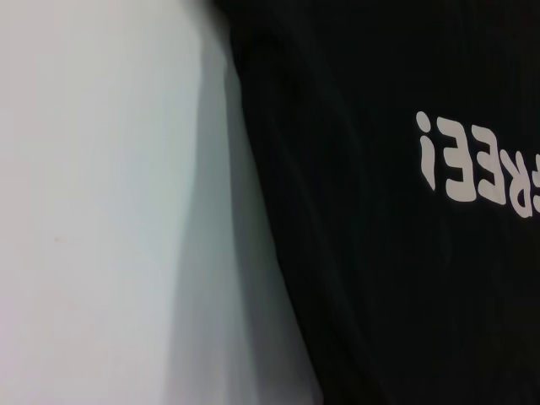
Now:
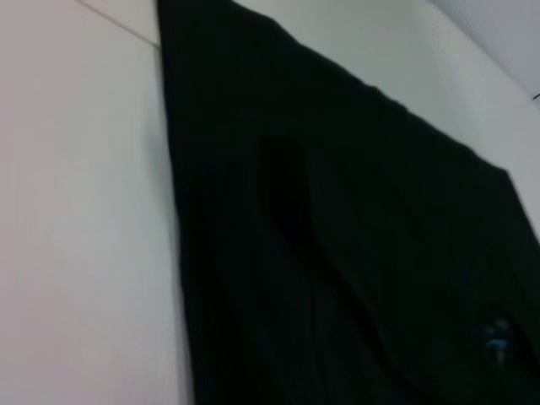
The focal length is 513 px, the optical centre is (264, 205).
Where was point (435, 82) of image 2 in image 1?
out of view
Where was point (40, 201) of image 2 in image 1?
out of view
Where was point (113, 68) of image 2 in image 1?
out of view
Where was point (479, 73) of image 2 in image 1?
out of view
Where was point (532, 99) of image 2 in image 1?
out of view
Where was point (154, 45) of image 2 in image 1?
out of view
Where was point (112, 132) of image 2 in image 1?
out of view
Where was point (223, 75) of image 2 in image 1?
out of view
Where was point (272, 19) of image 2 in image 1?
out of view
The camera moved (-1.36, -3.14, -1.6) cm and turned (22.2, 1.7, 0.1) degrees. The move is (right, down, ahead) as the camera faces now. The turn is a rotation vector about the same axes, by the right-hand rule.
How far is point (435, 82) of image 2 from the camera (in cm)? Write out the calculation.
In image 1: out of view, so can't triangulate
Estimated depth ≈ 66.7 cm
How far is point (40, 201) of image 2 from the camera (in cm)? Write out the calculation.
In image 1: out of view, so can't triangulate
Estimated depth ≈ 21.0 cm
